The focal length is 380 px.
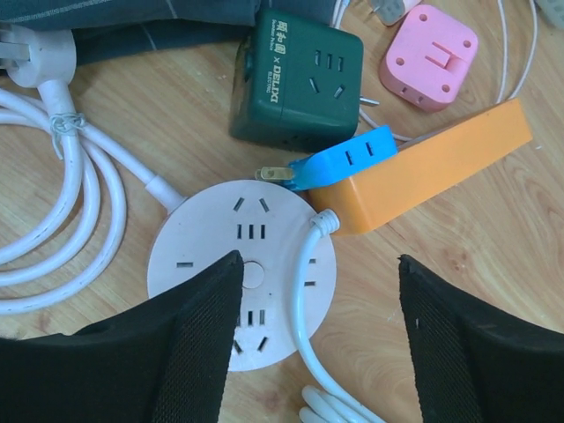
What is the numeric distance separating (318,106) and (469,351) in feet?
0.47

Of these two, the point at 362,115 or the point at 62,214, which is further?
the point at 362,115

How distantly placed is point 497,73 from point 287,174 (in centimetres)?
22.7

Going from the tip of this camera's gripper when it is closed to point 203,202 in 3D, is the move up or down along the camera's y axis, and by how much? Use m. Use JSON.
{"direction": "up", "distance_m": 0.025}

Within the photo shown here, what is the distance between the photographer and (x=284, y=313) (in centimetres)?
20.6

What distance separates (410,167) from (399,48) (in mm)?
99

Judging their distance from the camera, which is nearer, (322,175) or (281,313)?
(322,175)

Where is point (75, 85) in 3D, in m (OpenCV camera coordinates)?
(-0.105, -0.064, 0.204)

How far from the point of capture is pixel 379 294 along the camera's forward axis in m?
0.26

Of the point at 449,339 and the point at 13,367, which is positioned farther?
the point at 449,339

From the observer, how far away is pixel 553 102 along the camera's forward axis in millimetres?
323

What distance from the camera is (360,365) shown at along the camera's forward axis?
253mm

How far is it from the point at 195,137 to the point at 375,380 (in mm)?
198

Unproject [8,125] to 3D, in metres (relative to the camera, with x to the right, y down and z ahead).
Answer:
(-0.130, -0.041, 0.195)

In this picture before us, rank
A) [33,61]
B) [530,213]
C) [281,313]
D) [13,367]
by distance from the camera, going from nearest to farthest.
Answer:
[13,367]
[33,61]
[281,313]
[530,213]

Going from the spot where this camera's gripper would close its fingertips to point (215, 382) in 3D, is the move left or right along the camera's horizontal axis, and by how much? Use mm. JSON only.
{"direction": "left", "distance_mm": 33}

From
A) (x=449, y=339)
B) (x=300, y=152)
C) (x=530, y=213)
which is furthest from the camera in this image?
(x=530, y=213)

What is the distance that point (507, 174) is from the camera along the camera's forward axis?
11.88 inches

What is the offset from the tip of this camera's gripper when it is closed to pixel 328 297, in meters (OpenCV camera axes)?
(0.012, 0.029, 0.066)

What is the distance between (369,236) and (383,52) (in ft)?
0.43

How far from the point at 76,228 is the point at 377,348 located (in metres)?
0.20

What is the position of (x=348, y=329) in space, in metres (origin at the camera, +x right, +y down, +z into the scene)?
(0.045, 0.079, 0.251)

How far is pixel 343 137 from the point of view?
0.643ft

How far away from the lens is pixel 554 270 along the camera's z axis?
318mm

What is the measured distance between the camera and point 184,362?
84mm

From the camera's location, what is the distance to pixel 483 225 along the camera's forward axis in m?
0.29

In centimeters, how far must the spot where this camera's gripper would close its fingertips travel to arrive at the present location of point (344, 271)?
10.8
